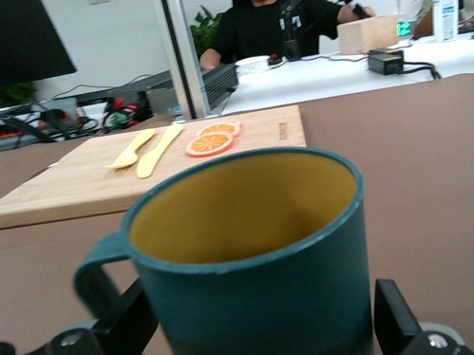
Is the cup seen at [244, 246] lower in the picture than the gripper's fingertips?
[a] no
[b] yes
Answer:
[a]
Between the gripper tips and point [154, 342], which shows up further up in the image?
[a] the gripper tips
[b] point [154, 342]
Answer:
[a]
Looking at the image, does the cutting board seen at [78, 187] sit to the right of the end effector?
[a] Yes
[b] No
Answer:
[b]
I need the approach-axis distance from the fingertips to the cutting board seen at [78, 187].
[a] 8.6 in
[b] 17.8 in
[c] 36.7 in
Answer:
[a]
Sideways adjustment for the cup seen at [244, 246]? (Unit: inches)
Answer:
Left 0.3 in
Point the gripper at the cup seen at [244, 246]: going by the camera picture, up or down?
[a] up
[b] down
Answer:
[a]
